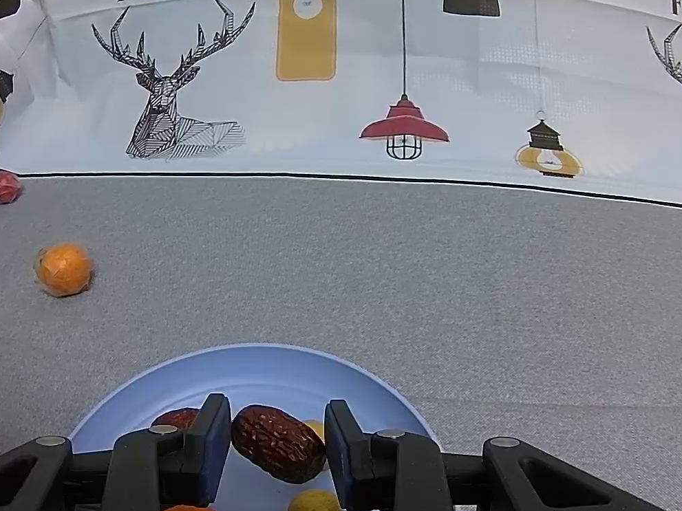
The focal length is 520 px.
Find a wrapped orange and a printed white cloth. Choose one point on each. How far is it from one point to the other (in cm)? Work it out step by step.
Wrapped orange: pixel (65, 269), depth ≈ 35.2 cm
Printed white cloth: pixel (421, 56), depth ≈ 45.6 cm
Offset across the image ≈ 36.5 cm
Depth offset = 45.6 − 35.2 = 10.4 cm
Distance = √(offset across the image² + depth offset²) = √(36.5² + 10.4²) = 38.0 cm
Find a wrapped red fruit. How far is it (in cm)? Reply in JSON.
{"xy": [5, 188], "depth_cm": 45.5}
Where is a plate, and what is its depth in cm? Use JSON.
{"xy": [254, 361], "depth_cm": 28.2}
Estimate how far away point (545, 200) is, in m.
0.382
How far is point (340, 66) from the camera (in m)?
0.477
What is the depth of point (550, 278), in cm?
32.4
